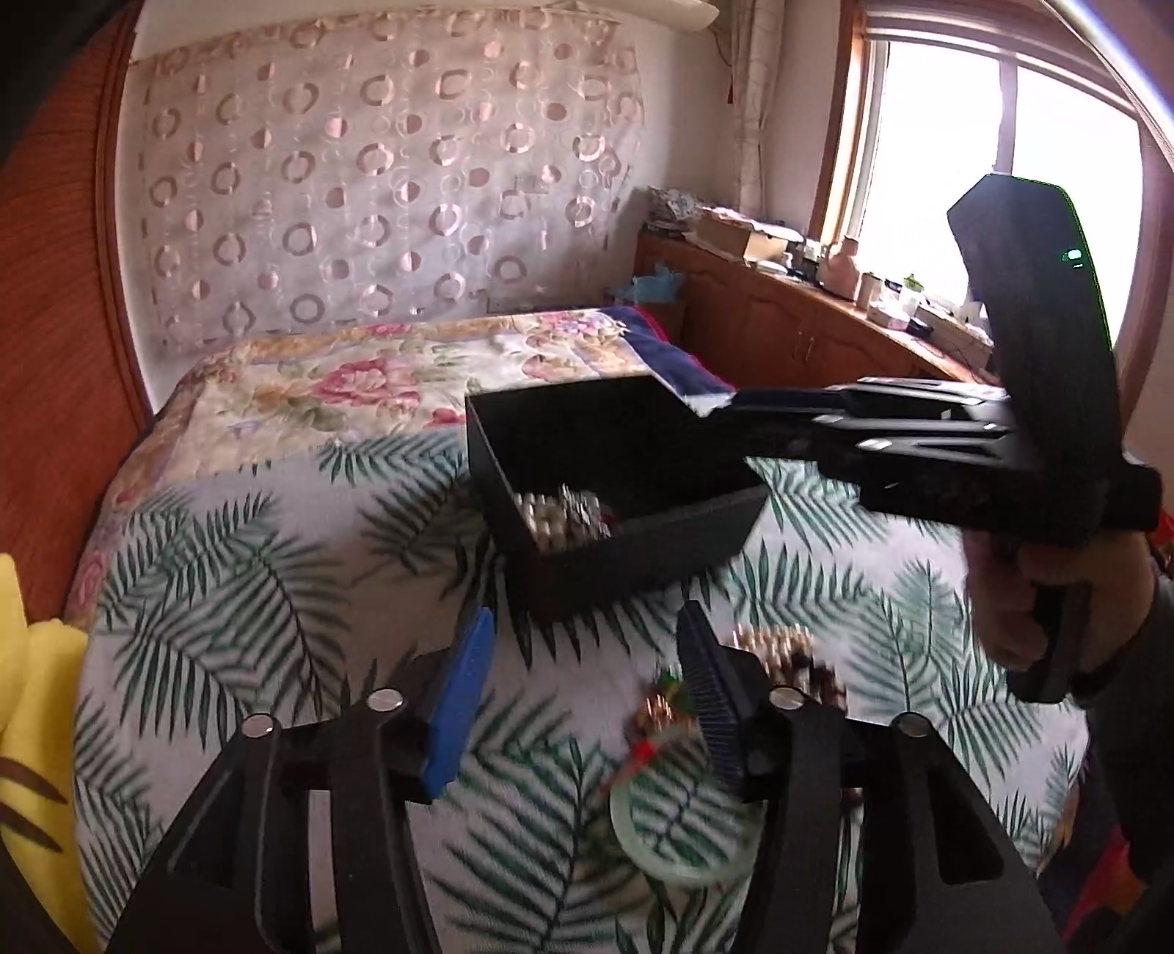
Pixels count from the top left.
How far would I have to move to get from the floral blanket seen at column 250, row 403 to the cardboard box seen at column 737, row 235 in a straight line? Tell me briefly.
Around 1.724 meters, point to point.
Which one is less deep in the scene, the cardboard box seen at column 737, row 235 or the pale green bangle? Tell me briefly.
The pale green bangle.
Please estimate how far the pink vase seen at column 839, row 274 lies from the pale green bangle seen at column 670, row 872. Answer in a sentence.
I'd say 1.787 meters.
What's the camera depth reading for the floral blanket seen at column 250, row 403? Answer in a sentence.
It's 0.801 meters away.
